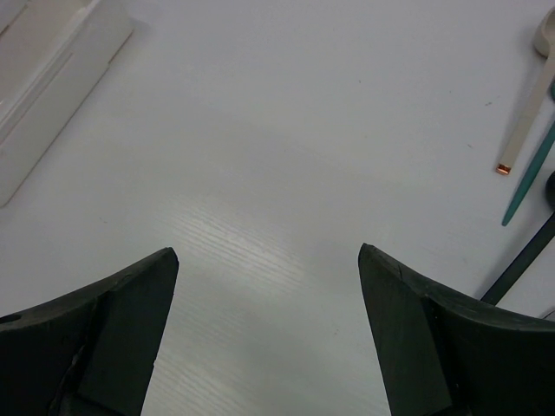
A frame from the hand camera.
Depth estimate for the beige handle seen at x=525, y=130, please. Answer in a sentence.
The z-distance from the camera to the beige handle seen at x=525, y=130 is 310mm.
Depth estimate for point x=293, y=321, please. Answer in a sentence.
The z-distance from the camera to point x=293, y=321 is 282mm.
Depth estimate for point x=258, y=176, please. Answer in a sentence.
The z-distance from the camera to point x=258, y=176 is 324mm.
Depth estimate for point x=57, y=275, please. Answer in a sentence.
The z-distance from the camera to point x=57, y=275 is 312mm.
